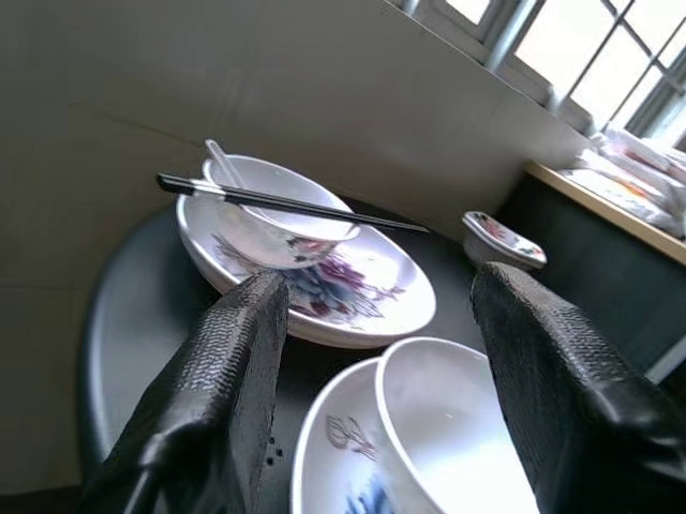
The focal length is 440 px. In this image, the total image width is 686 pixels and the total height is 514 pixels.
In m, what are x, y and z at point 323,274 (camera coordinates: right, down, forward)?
(-0.017, 0.020, 0.374)

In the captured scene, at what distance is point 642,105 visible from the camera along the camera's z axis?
975mm

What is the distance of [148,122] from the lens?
472mm

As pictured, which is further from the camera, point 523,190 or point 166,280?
point 523,190

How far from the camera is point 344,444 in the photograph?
0.21m

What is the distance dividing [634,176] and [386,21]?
21.00 inches

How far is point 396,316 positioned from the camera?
35.8 cm

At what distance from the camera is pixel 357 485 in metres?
0.20

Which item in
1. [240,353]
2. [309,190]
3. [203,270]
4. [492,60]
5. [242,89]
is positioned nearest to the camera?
[240,353]

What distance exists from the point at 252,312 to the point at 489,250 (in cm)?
56.8

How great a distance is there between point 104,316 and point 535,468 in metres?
0.24

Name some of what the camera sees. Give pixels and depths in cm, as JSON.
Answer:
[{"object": "white spoon", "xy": [224, 162], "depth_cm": 34.7}, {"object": "white bowl", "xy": [449, 428], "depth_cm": 25.6}]

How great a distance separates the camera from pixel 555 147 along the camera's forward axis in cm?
81.3

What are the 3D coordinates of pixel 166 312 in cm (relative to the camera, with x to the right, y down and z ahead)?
(-10.8, 3.8, 26.9)

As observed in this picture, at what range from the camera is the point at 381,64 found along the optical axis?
0.56 metres

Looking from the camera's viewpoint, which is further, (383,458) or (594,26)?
(594,26)

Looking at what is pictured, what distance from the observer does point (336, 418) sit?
20.8cm

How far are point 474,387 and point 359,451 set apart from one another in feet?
0.29
